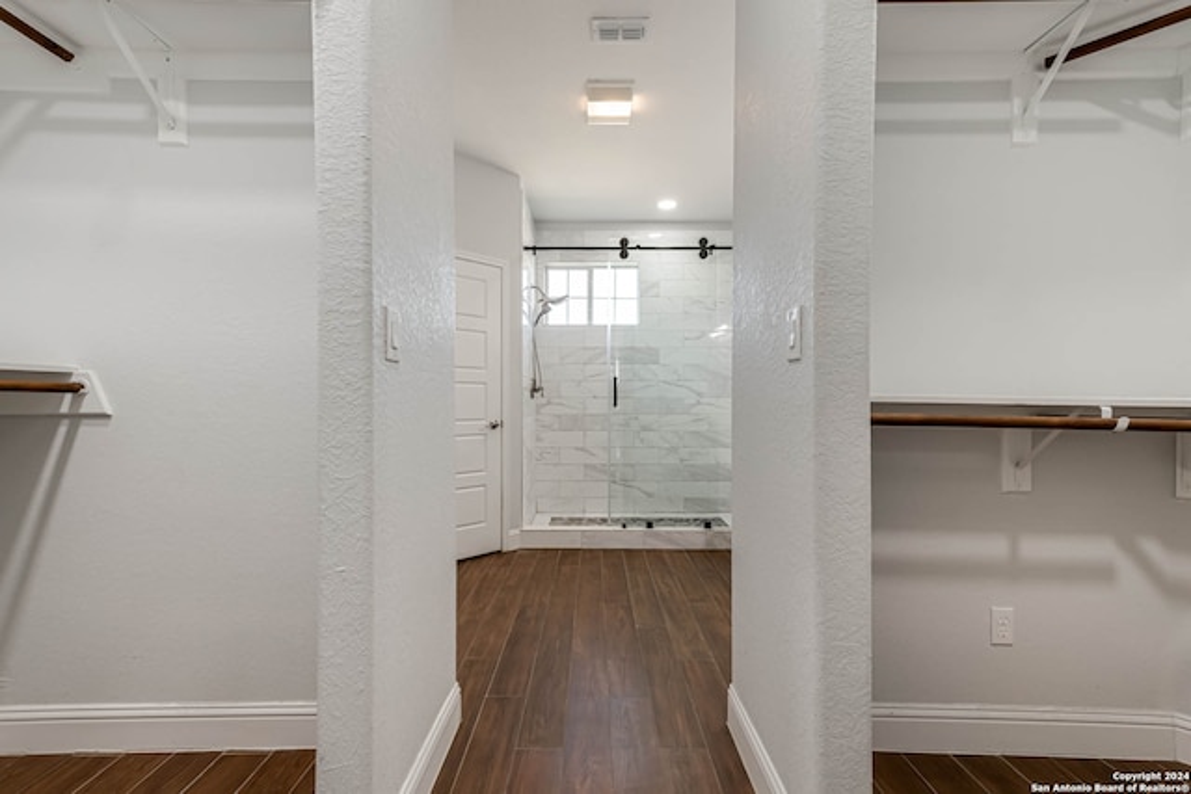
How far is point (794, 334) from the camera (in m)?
1.234
